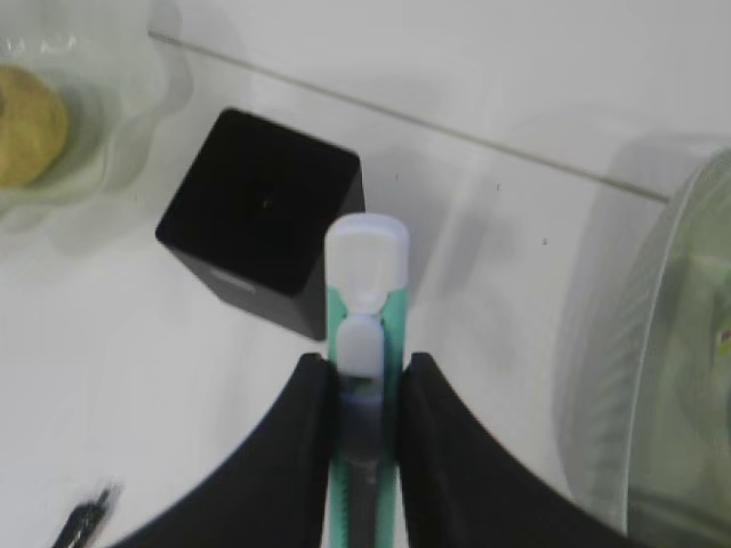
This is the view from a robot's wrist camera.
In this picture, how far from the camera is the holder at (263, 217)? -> about 25.9 cm
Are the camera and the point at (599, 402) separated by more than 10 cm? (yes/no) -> yes
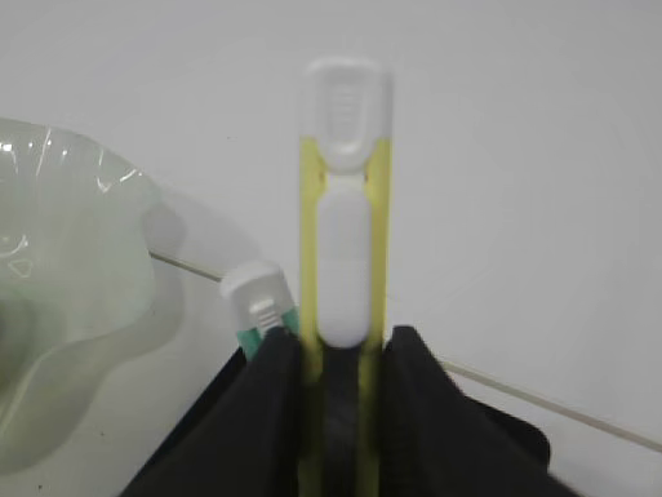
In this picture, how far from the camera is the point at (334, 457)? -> about 11.0 cm
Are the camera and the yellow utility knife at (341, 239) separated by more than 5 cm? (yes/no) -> yes
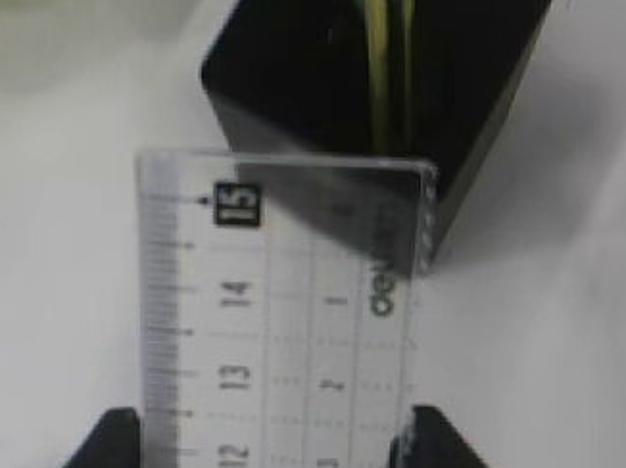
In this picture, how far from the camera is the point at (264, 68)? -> about 26.6 cm
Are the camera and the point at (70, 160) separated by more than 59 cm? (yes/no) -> no
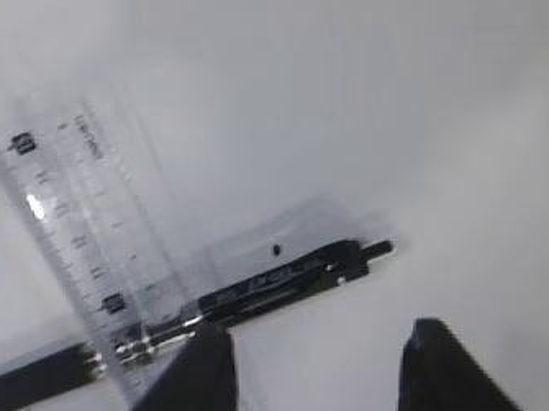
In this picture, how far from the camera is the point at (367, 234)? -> about 24.0 cm
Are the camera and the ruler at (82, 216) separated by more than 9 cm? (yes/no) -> yes
